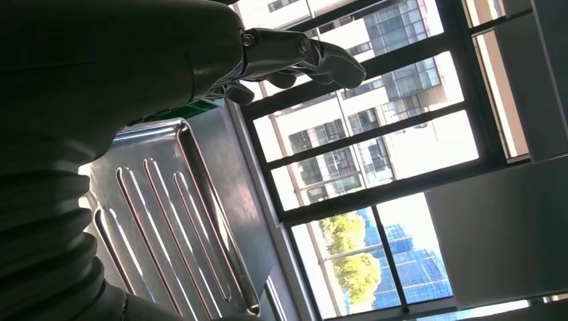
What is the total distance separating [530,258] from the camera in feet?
9.02
